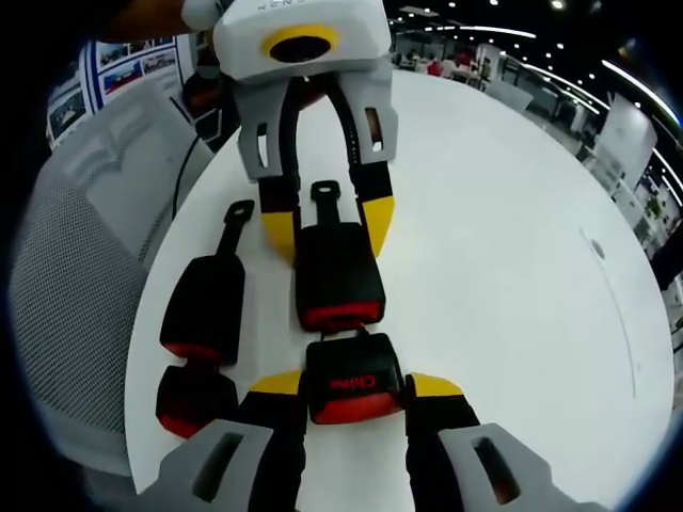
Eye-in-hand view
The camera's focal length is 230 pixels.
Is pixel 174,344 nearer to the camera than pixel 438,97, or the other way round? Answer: pixel 174,344
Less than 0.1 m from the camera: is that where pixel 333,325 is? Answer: nope
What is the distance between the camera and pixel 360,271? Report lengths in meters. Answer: 0.140
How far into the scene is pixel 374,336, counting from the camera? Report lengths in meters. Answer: 0.124
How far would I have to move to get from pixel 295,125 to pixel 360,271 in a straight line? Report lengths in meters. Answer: 0.109
